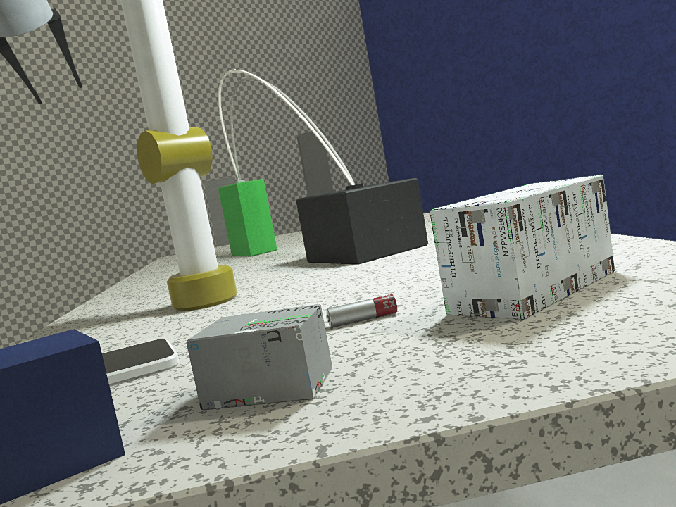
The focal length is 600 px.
> Say how far the surface at column 243, row 93 is from the battery at column 361, row 310.
a) 2181 mm
b) 4096 mm
c) 1161 mm
b) 4096 mm
> How much distance lies between the box at column 522, row 247 and the surface at column 102, row 431, point to point?
a) 524 mm
b) 252 mm
c) 364 mm
d) 757 mm
b) 252 mm
> farther from camera: the battery at column 361, row 310 or the box at column 522, row 247?
a) the box
b) the battery
b) the battery
